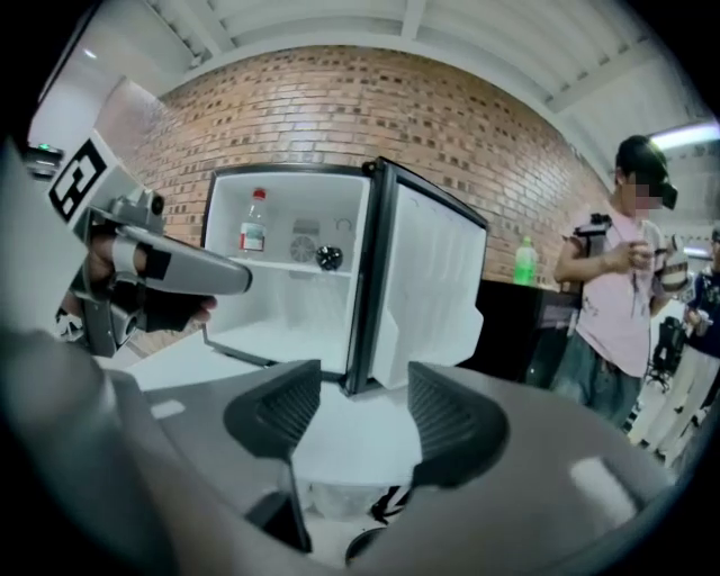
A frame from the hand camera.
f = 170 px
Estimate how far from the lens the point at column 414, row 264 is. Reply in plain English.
The point at column 414, row 264 sits about 32.5 centimeters away.
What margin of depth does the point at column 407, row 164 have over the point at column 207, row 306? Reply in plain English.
Around 53.6 centimeters, I think.
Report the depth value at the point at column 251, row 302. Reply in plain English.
Around 51.3 centimeters.
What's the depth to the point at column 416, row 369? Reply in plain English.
Estimated at 8.9 centimeters.
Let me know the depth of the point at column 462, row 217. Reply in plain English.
Roughly 38.5 centimeters from the viewpoint.
